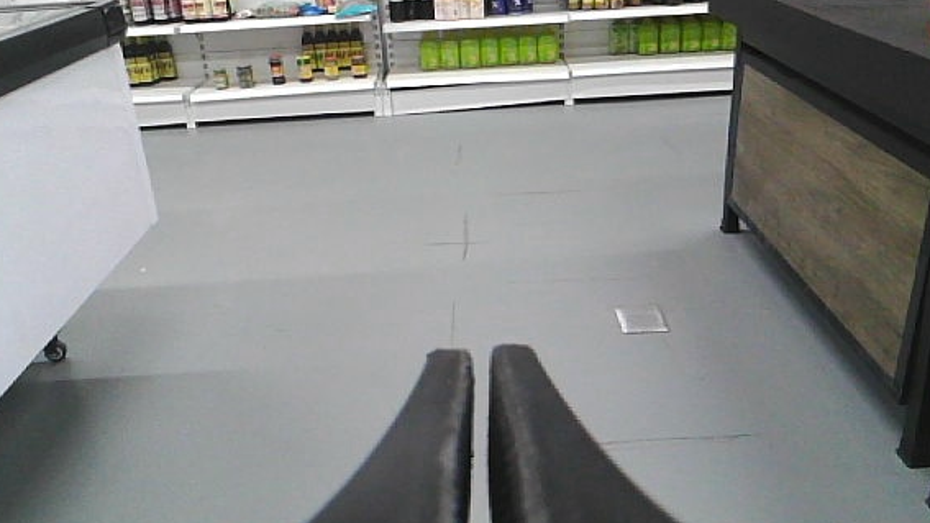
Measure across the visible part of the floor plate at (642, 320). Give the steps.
Real size ≈ 11.6 cm
Edges: (617, 320), (665, 320)
Size in pixels = 665 - 617 = 48 px
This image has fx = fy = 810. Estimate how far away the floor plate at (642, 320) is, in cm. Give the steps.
Depth = focal length * real size / size in pixels = 810 * 11.6 / 48 = 195.8 cm
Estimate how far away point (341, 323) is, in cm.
208.5
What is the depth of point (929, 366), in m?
1.37
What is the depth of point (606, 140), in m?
3.40
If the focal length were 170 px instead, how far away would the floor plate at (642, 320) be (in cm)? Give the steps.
Depth = focal length * real size / size in pixels = 170 * 11.6 / 48 = 41.1 cm
